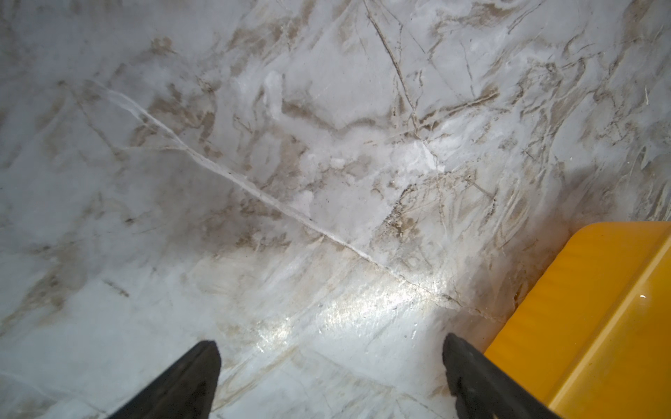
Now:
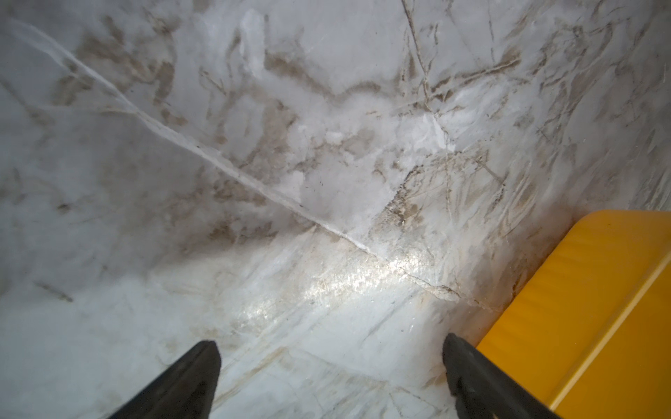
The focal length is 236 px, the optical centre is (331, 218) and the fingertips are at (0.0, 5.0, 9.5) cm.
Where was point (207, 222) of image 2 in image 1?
[234, 233]
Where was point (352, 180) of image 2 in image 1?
[354, 197]
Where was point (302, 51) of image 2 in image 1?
[310, 98]
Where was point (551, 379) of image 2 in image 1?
[551, 383]
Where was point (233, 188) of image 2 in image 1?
[255, 205]
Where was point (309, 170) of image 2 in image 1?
[317, 189]
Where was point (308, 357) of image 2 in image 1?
[317, 357]
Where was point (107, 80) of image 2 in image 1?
[167, 127]
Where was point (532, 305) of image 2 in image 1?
[532, 313]
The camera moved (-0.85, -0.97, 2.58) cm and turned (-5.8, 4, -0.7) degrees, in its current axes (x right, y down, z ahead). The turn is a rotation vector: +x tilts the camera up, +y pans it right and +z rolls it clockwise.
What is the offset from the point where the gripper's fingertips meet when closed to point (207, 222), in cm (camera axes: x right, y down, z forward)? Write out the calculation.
In image 1: (234, 233)
Lens distortion: small, but non-square pixels can throw off triangulation
Depth ≈ 13.3 cm
Right of the camera = (x − centre x) × depth ÷ focal length = (207 − 331) × 13.3 ÷ 236 = -7.0 cm
Down from the camera = (y − centre y) × depth ÷ focal length = (222 − 218) × 13.3 ÷ 236 = 0.2 cm
From the fingertips = (right, down, depth) − fingertips = (-7.0, 0.2, 13.3) − (0.0, 5.0, 9.5) = (-7.0, -4.8, 3.8) cm
Would the fingertips close on that exact spot? no
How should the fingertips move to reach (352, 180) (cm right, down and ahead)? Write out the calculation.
In image 1: (354, 197)
Lens distortion: small
Without the rotation = (354, 197) rotated by (5.8, -4, 0.7) degrees = (338, 173)
Disparity in x = 338 − 352 = -14 px
Pixels from centre = 338 − 331 = 7 px
Depth = (focal length × move right − pixels from centre × move ahead) ÷ disparity = (236 × (-0.85) − 7 × 2.58) ÷ (-14) = (-200.6 − 18.06) ÷ (-14) = -218.66 ÷ (-14) = 15.6 cm
Right of the camera = (x − centre x) × depth ÷ focal length = (352 − 331) × 15.6 ÷ 236 = 1.4 cm
Down from the camera = (y − centre y) × depth ÷ focal length = (180 − 218) × 15.6 ÷ 236 = -2.5 cm
From the fingertips = (right, down, depth) − fingertips = (1.4, -2.5, 15.6) − (0.0, 5.0, 9.5) = (1.4, -7.5, 6.1) cm
Would the fingertips close on that exact spot? no
